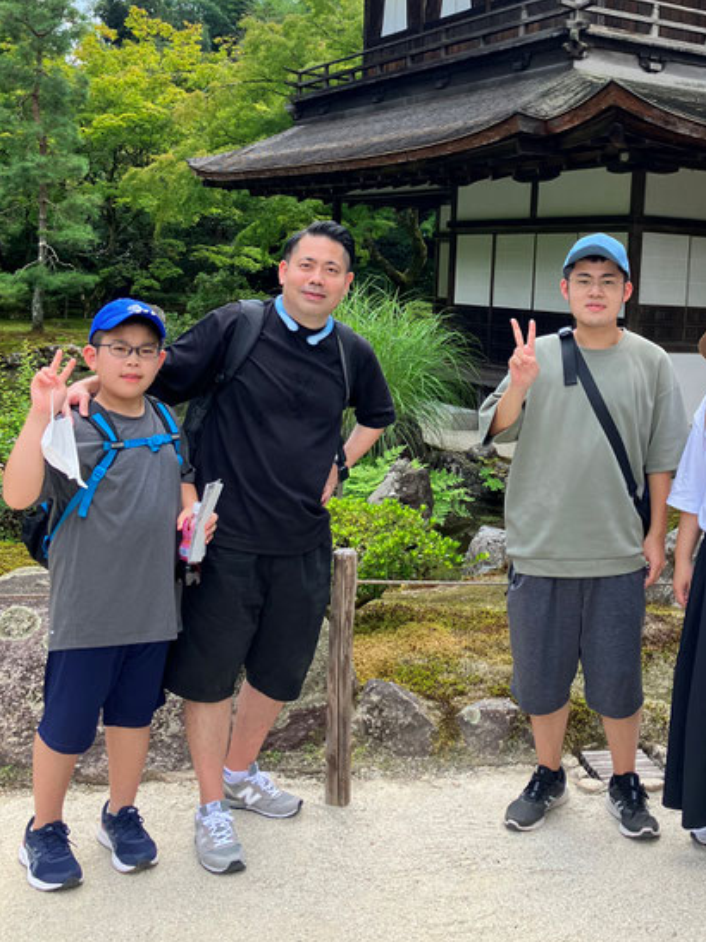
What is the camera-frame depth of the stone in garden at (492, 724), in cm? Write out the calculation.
Edge pixels: (458, 728), (526, 728)
Actual size across the view ≈ 26.8 cm
Size in the image = 526 - 458 = 68 px
Focal length ≈ 990 px
Distance from the camera = focal length * actual size / size in the image = 990 * 26.8 / 68 = 390.2 cm
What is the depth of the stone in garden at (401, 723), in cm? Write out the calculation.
Edge pixels: (354, 722), (437, 722)
Actual size across the view ≈ 32.6 cm
Size in the image = 437 - 354 = 83 px
Distance from the camera = focal length * actual size / size in the image = 990 * 32.6 / 83 = 388.8 cm
